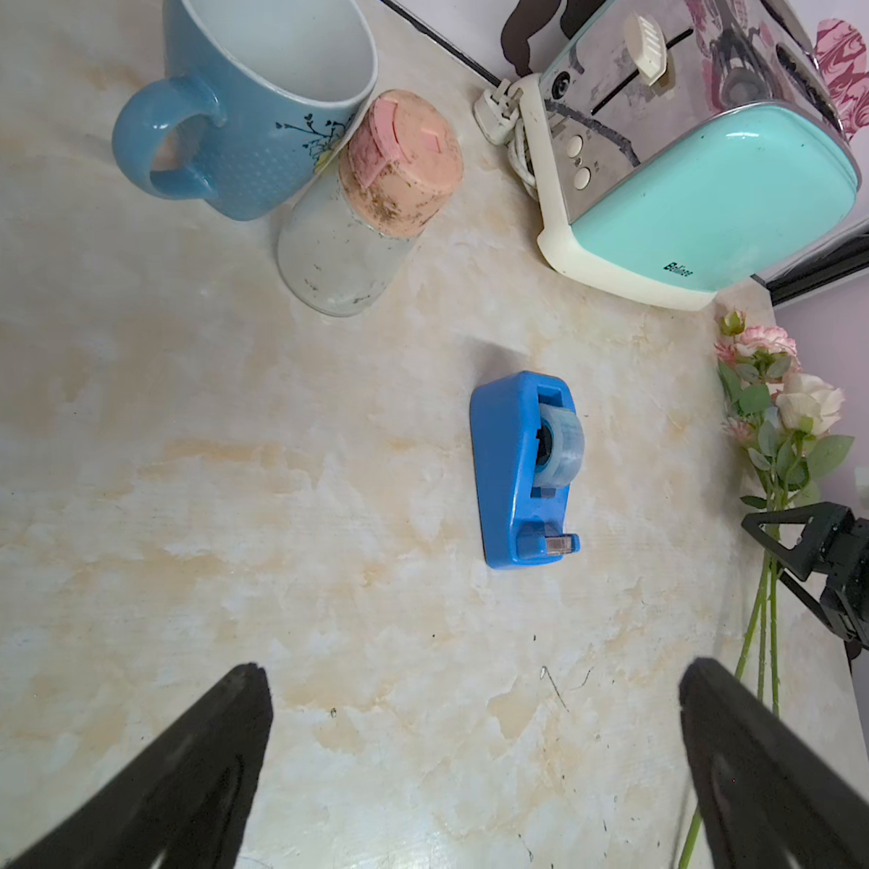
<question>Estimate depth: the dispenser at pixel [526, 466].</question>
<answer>Depth: 30.7 centimeters.</answer>
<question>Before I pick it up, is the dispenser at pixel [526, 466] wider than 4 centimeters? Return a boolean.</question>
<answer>True</answer>
